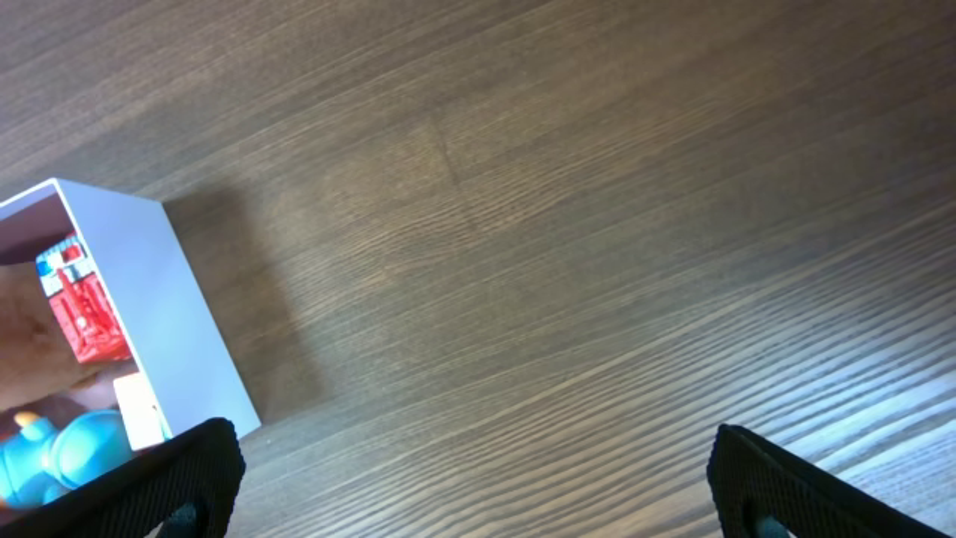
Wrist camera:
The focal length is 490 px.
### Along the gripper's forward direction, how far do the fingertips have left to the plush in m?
0.181 metres

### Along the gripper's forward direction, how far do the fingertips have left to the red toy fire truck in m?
0.188 metres

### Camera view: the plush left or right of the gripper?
left

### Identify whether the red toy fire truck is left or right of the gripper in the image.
left

